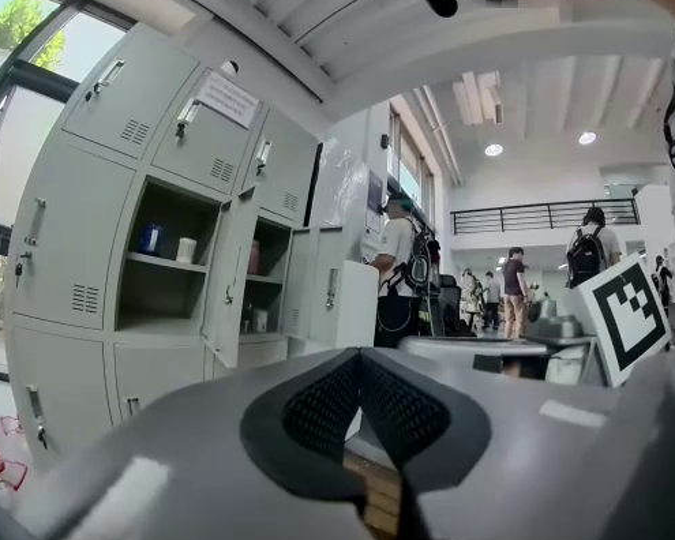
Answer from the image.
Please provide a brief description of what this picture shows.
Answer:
The picture shows a bright indoor space seen from behind a dark gripper, with a bank of metal storage units on the left and several people in the background.
Which of these is closer to the viewer: the spot at pixel (432, 177) or the door at (227, 299)?
Answer:
the door at (227, 299)
How far is the door at (227, 299) away from the spot at pixel (386, 356)?
Answer:
0.45 meters
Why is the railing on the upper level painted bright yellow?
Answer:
The railing on the upper level is black, not bright yellow.
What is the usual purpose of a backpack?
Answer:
A backpack is normally used to carry belongings on one's back.
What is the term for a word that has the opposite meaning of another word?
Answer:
An antonym.
